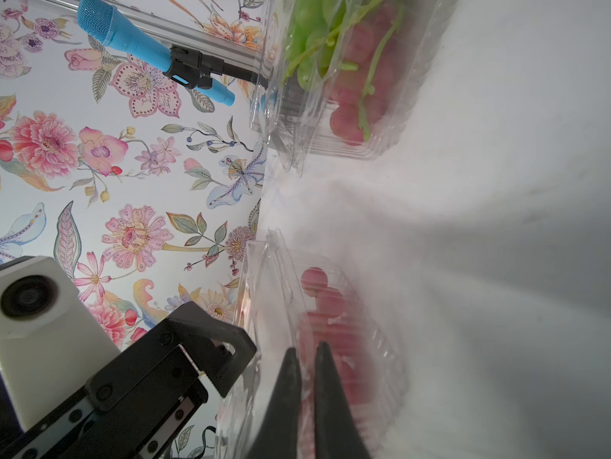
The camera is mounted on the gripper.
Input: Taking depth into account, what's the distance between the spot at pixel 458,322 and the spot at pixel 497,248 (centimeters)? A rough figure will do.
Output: 3
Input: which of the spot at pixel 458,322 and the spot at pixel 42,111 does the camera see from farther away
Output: spot at pixel 42,111
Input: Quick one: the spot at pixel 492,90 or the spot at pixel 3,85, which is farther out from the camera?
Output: spot at pixel 3,85
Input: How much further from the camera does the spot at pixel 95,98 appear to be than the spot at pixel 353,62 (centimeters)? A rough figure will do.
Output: 44
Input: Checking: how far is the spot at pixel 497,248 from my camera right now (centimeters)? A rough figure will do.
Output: 9
